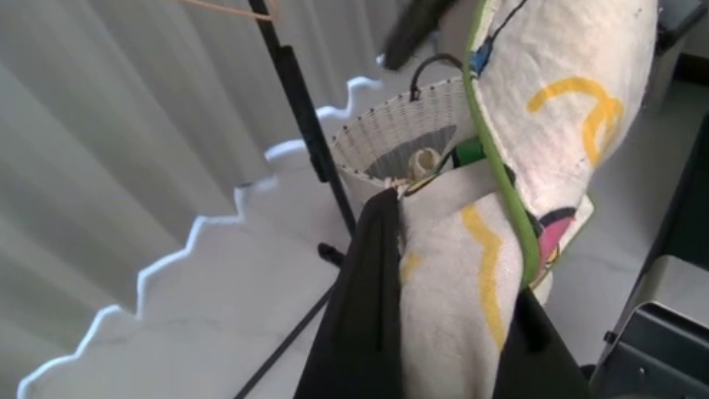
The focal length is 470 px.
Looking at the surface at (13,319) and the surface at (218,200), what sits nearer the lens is the surface at (13,319).
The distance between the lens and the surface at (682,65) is 1.51 m.
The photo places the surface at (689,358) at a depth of 0.33 m.
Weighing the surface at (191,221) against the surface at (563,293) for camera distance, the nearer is the surface at (563,293).
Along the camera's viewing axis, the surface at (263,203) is 1.57 m out.
